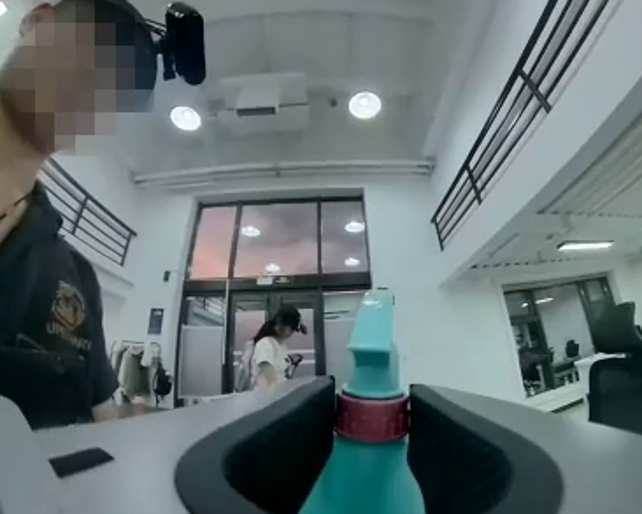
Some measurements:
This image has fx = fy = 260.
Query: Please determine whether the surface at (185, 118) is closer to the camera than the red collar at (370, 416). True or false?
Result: false
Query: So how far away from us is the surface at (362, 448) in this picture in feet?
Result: 0.3 ft
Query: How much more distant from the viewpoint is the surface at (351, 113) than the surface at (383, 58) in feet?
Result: 2.4 ft
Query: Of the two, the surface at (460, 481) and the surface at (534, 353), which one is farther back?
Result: the surface at (534, 353)
